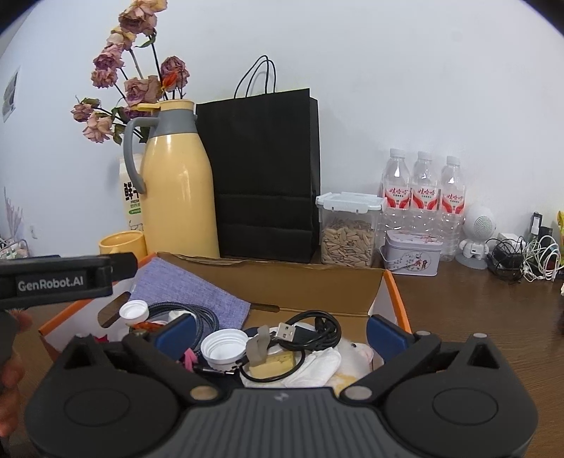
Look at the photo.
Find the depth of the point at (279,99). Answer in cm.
42.0
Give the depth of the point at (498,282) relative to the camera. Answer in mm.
394
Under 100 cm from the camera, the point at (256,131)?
yes
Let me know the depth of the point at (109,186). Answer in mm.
735
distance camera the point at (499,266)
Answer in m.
0.435
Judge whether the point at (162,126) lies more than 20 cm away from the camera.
yes
